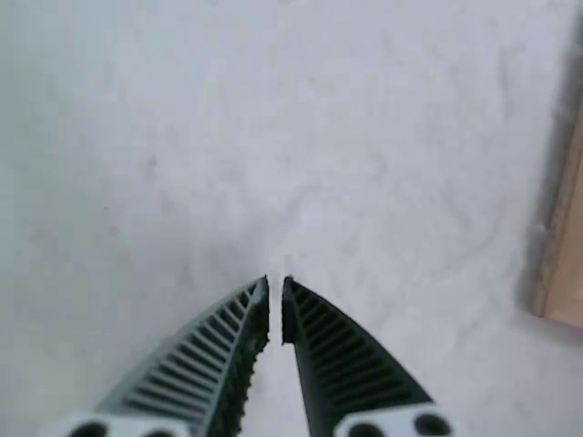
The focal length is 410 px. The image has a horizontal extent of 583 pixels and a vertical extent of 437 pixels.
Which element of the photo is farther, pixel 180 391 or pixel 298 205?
pixel 298 205

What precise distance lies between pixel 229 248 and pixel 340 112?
0.063 meters

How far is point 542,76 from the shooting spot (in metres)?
0.151

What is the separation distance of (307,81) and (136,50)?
0.209 ft

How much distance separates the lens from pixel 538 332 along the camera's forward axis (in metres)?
0.144

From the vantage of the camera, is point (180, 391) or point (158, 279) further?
point (158, 279)

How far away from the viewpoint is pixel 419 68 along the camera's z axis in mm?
151

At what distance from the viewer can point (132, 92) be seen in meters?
0.150

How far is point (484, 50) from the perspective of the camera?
0.152m

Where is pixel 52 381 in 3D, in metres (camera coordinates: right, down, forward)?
(-0.082, 0.056, 0.142)

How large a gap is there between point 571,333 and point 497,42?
0.354 ft

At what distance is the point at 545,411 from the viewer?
5.59 inches

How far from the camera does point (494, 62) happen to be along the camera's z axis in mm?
152

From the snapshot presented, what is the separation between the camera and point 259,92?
0.150 metres

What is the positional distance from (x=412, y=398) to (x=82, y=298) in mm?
115

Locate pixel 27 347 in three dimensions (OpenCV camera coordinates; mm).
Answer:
(-91, 44, 143)

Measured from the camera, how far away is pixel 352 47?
15.2 centimetres

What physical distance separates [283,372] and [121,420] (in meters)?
0.076

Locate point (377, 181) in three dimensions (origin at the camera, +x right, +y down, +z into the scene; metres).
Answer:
(0.031, -0.014, 0.148)

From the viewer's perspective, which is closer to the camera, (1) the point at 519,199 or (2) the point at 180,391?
(2) the point at 180,391

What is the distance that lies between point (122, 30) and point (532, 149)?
155mm
